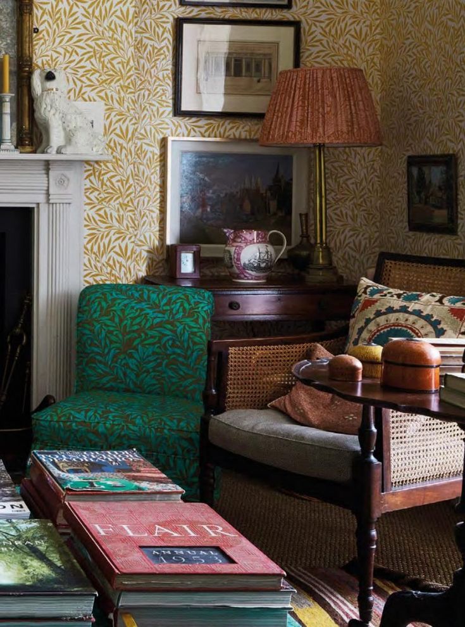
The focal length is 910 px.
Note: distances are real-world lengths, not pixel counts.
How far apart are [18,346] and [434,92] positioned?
6.74ft

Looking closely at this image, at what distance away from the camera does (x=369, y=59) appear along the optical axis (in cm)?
413

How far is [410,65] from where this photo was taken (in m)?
3.89

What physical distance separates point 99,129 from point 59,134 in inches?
7.8

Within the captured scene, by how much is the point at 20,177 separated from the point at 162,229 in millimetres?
669

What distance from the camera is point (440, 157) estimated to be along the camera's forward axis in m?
3.64

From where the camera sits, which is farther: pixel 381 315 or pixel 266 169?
pixel 266 169

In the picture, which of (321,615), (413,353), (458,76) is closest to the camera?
(413,353)

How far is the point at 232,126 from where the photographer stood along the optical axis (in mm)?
4078

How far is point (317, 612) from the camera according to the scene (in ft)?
7.95

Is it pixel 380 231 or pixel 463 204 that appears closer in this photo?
pixel 463 204

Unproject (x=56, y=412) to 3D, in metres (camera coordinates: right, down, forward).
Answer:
(-0.60, 0.34, 3.07)

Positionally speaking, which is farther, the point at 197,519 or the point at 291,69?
the point at 291,69

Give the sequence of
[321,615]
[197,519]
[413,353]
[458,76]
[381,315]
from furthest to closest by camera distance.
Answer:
[458,76] > [381,315] > [321,615] > [413,353] > [197,519]

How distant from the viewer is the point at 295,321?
4129 millimetres

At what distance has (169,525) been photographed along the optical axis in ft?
4.40

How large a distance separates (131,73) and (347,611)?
2397 mm

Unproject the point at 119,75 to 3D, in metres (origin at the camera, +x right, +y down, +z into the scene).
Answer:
(-0.47, -1.00, 3.79)

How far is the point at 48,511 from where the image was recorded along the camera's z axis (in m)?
1.55

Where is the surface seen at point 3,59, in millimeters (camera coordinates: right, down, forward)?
(-912, -1009, 3607)

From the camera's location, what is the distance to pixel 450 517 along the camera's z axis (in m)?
3.30

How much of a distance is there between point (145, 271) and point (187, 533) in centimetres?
272

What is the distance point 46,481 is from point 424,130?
106 inches
